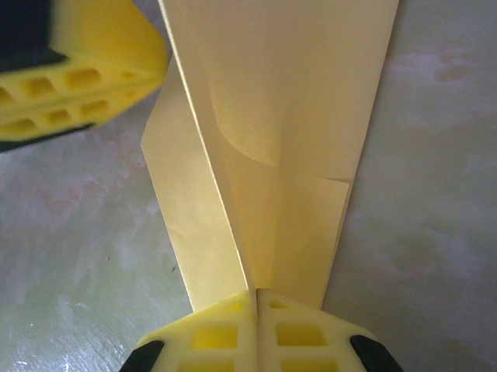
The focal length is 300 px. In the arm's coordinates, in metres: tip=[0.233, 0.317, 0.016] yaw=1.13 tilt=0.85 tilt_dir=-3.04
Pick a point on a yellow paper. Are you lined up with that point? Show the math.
Yellow paper: at (252, 162)
Spot straight below the gripper: (265, 302)
Error right in the picture ~ -0.001 m
Error up in the picture ~ 0.047 m
Picture right, in the arm's axes = (cos(yaw), sin(yaw)) = (cos(1.13), sin(1.13)) = (0.427, 0.904)
Picture up, in the arm's axes = (-sin(yaw), cos(yaw)) = (-0.904, 0.427)
Move = error right * picture right + error up * picture up = -0.001 * (0.427, 0.904) + 0.047 * (-0.904, 0.427) = (-0.043, 0.019) m
Goal = tip + move = (0.233, 0.317) + (-0.043, 0.019) = (0.190, 0.336) m
Length of the move = sqrt((-0.043)**2 + 0.019**2) = 0.047 m
Lined up (within 0.02 m)? 0.047 >= 0.02, so no
